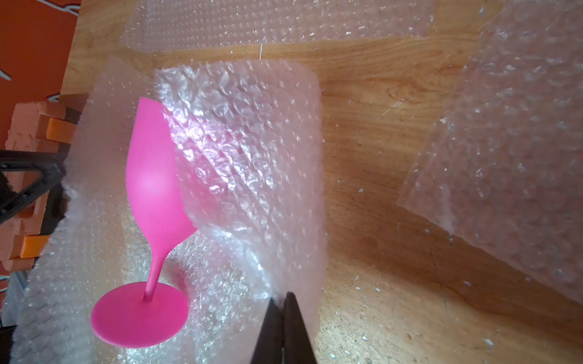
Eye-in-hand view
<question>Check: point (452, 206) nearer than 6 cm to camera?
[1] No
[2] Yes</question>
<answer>1</answer>
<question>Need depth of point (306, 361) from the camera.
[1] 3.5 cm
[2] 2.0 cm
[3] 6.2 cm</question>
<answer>3</answer>
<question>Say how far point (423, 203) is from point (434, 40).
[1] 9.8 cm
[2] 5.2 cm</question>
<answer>1</answer>
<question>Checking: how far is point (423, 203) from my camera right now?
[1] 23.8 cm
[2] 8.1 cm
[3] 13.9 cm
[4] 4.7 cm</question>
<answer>3</answer>
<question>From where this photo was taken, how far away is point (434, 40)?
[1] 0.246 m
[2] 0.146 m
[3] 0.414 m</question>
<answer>2</answer>
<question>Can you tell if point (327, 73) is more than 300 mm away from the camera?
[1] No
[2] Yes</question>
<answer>1</answer>
